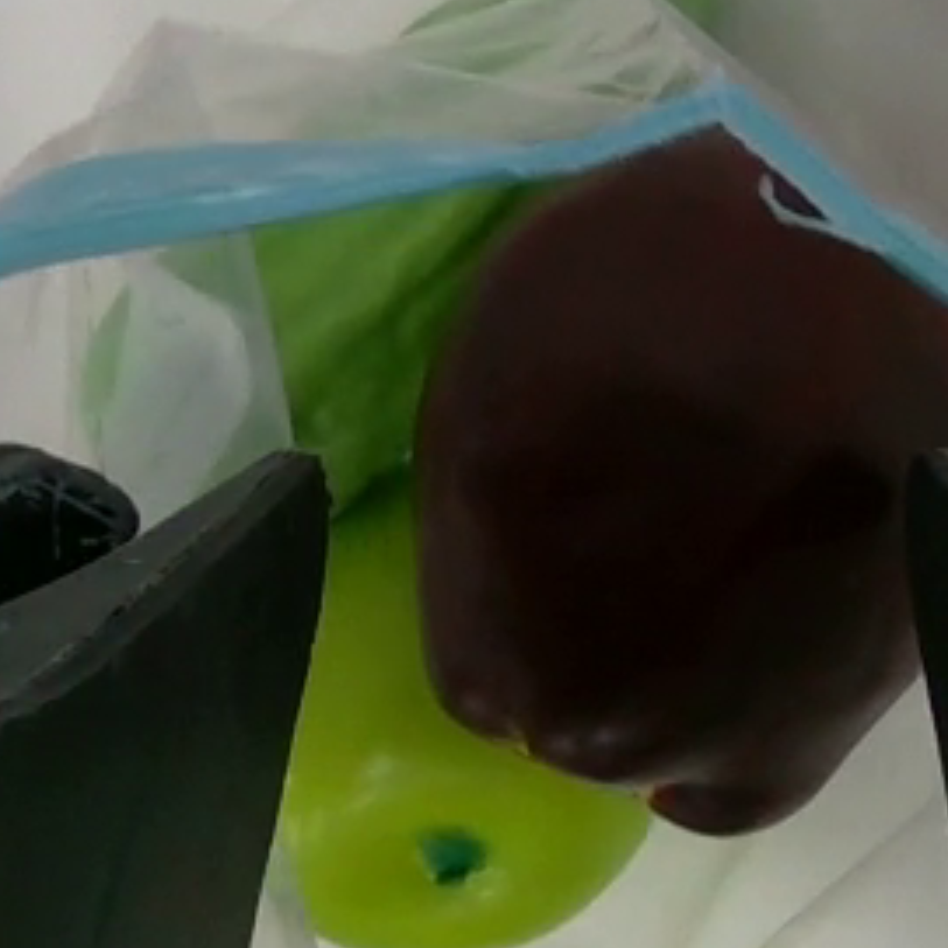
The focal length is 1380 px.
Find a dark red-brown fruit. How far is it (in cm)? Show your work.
Position in the image: (683, 404)
Opposite edges: (559, 769), (809, 229)
Span in the image = √((809 − 559)² + (769 − 229)²) = 595 px
Real span ≈ 6.5 cm
Distance from the camera = focal length × real span ÷ span in the image = 1380 × 6.5 ÷ 595 = 15.1 cm
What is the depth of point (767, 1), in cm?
23.3
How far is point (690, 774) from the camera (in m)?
0.149
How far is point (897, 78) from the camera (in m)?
0.221
